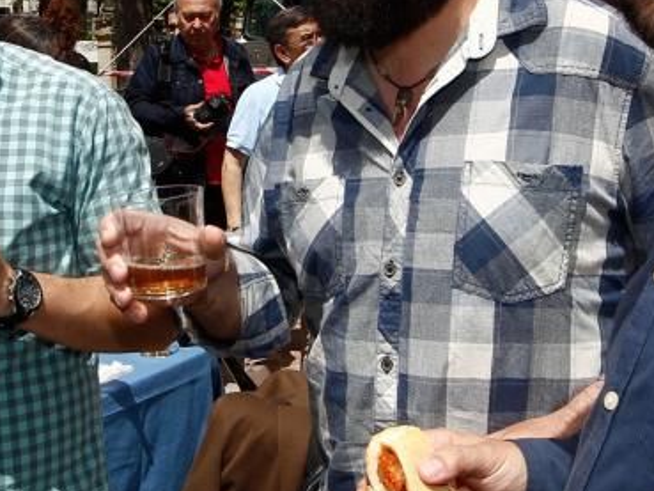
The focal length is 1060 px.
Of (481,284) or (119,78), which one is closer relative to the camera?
(481,284)

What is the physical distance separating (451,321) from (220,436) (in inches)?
68.4

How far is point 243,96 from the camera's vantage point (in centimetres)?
638

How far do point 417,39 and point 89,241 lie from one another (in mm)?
813

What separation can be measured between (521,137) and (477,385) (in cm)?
47

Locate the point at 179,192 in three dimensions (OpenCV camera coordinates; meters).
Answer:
(-0.28, -0.10, 2.00)

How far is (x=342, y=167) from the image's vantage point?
2.19 meters

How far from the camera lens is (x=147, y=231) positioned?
1786 millimetres

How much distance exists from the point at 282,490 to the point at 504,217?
1.88m

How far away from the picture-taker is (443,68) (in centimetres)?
210

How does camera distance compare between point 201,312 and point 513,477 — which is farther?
point 201,312

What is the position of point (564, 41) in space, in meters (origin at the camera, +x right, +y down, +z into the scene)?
(0.45, -0.39, 2.10)

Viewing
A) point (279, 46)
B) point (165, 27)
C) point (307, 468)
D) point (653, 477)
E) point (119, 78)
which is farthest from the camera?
point (165, 27)

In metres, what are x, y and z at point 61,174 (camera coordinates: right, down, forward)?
(-0.56, -0.15, 2.20)

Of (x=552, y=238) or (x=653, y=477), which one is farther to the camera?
(x=552, y=238)

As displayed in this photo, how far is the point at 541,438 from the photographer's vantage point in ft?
6.00

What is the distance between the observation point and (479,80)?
6.92 feet

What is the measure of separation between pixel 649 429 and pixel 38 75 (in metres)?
1.51

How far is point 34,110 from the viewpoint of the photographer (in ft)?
7.26

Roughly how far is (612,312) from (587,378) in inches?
5.3

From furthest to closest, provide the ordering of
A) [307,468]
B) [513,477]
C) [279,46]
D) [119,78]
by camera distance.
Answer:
1. [119,78]
2. [279,46]
3. [307,468]
4. [513,477]

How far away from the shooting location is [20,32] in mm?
5881

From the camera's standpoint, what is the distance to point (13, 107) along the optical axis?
221 centimetres
